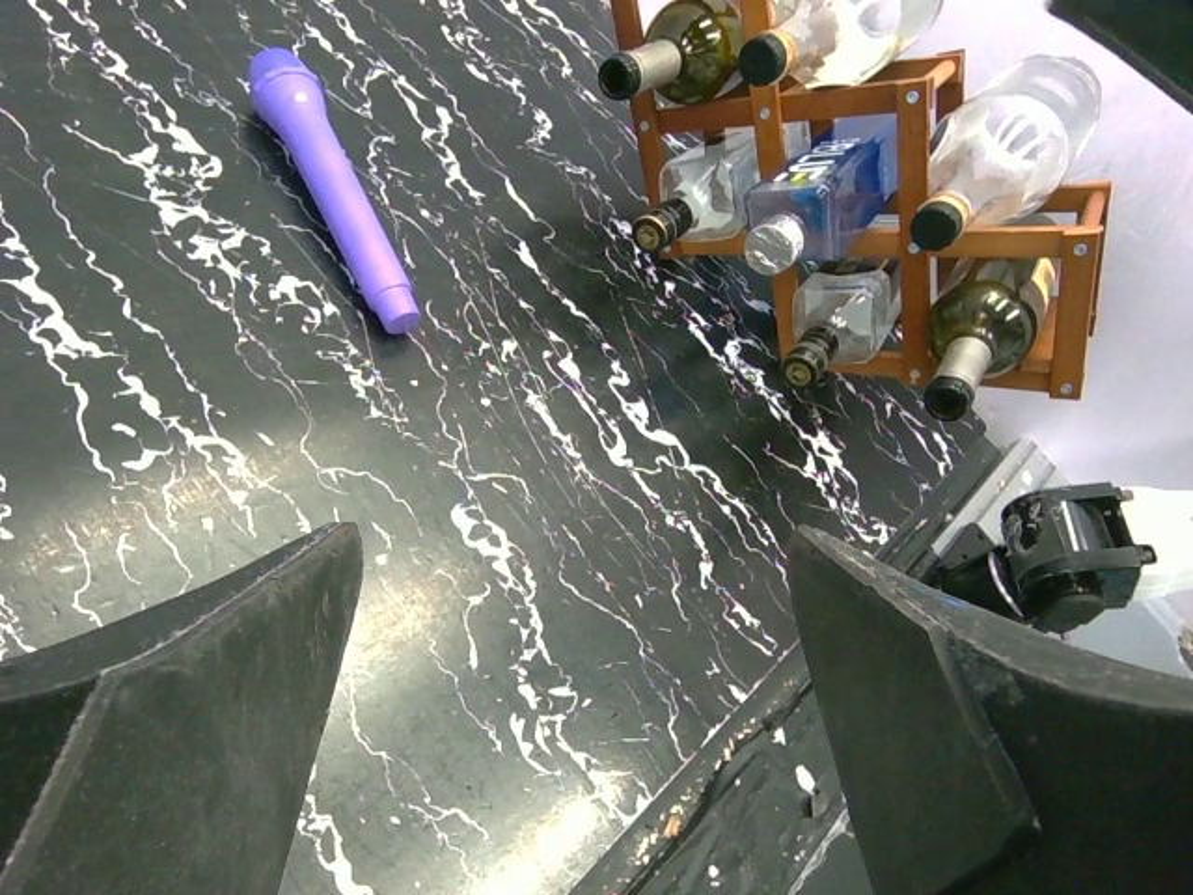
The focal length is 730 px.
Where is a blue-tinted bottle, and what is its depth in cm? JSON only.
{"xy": [809, 213], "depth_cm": 48.0}
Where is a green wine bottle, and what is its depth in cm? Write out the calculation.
Position in the image: (992, 308)
Edges: (932, 308), (1027, 356)
Size in the image = sqrt((1027 - 932)**2 + (356 - 308)**2) = 106 px
Real size ~ 7.2 cm
Depth = focal length * real size / size in the image = 730 * 7.2 / 106 = 49.6 cm
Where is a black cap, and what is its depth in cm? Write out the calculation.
Position in the image: (938, 224)
Edges: (920, 209), (953, 242)
Size in the image = sqrt((953 - 920)**2 + (242 - 209)**2) = 47 px
Real size ~ 2.8 cm
Depth = focal length * real size / size in the image = 730 * 2.8 / 47 = 43.5 cm
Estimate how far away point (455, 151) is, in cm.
61.5
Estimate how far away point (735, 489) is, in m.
0.56
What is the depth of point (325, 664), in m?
0.13
